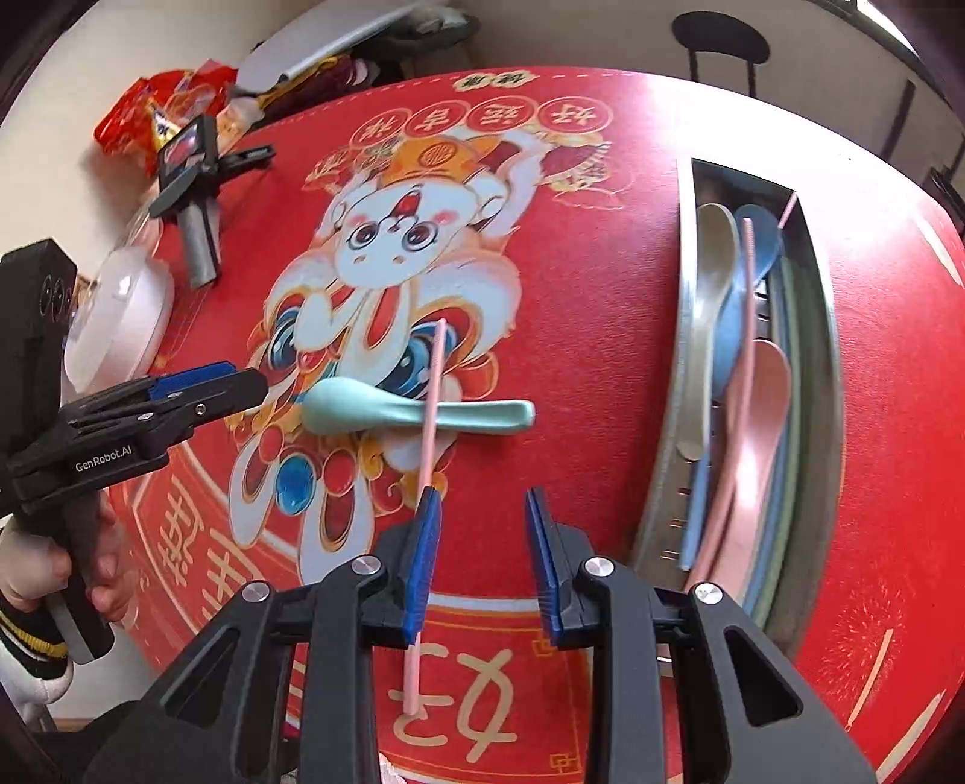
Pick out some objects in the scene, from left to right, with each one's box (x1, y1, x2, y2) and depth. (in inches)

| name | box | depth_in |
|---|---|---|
| mint green spoon | [301, 376, 536, 435] | 7.8 |
| pink straw | [403, 319, 446, 716] | 5.9 |
| beige spoon | [677, 204, 740, 461] | 6.4 |
| blue spoon | [678, 204, 782, 571] | 6.6 |
| pink spoon | [710, 339, 791, 602] | 5.7 |

